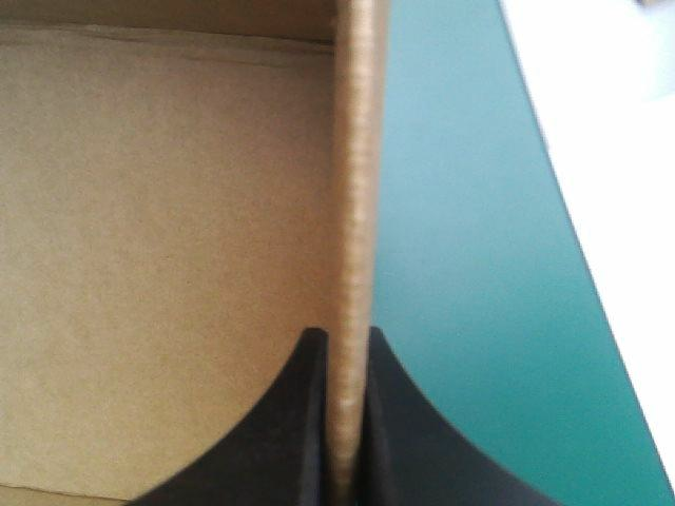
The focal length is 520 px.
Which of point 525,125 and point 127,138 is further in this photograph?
point 525,125

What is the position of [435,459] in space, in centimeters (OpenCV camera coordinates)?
(1.3, 3.1, 7.0)

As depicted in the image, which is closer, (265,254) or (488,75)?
(265,254)

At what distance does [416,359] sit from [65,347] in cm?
15.9

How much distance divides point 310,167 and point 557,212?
0.505ft

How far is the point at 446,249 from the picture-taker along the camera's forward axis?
264 mm

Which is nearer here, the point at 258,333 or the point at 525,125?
the point at 258,333

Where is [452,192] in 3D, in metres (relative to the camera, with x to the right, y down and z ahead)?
(0.059, -0.018, 0.262)

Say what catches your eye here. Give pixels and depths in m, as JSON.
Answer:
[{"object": "box", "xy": [159, 265], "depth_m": 0.188}]

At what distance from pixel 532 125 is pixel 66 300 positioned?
225mm

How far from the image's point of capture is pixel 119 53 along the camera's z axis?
178 millimetres

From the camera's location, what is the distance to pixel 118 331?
0.195 m

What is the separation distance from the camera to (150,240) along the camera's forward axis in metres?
0.187

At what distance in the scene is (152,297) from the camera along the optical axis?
0.625ft

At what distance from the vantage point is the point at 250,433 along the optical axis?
7.7 cm

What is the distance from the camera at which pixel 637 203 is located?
0.943 ft

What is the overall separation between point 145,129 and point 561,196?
0.203 meters

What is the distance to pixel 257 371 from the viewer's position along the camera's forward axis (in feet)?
0.626
